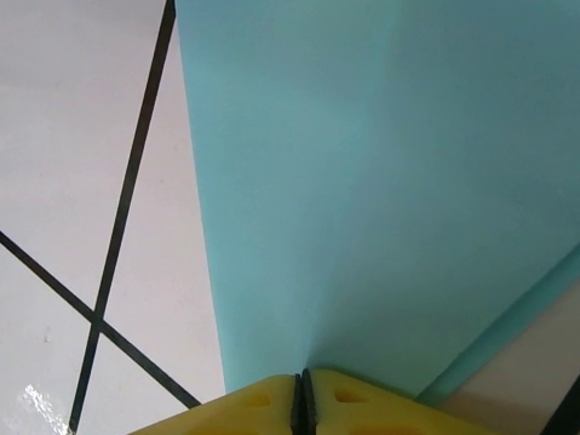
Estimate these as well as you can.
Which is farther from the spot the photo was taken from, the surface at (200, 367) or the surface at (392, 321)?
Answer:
surface at (200, 367)
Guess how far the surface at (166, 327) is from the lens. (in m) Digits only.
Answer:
0.115
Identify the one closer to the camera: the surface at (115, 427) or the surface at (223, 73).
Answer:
surface at (223, 73)
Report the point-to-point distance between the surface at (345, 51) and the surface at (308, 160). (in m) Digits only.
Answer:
0.020
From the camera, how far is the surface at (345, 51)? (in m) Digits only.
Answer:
0.083
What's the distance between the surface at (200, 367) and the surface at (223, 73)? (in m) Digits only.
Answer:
0.066
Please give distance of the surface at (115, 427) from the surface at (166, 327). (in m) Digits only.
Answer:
0.039
